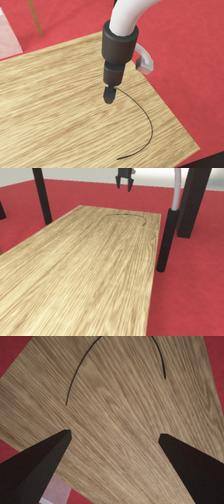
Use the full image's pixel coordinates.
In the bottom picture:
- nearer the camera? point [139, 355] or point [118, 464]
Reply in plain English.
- Between point [118, 464] and point [139, 355], the nearer to the camera turns out to be point [139, 355].
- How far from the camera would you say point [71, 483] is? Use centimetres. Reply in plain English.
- Point [71, 483] sits 47.7cm from the camera.
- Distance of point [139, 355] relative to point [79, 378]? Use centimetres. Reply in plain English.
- The Euclidean distance from point [79, 378] to point [139, 355] measures 17.5cm.
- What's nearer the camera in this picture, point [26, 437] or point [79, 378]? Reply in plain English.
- Comparing point [26, 437] and point [79, 378], the smaller distance from the camera belongs to point [79, 378].
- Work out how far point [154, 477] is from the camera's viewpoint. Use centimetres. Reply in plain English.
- The estimated depth of point [154, 477] from the camera is 46.2cm.
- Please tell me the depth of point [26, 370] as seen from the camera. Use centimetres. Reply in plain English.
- The depth of point [26, 370] is 25.9cm.
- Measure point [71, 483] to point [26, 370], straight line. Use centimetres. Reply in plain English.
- The vector from point [71, 483] to point [26, 370] has a length of 51.1cm.
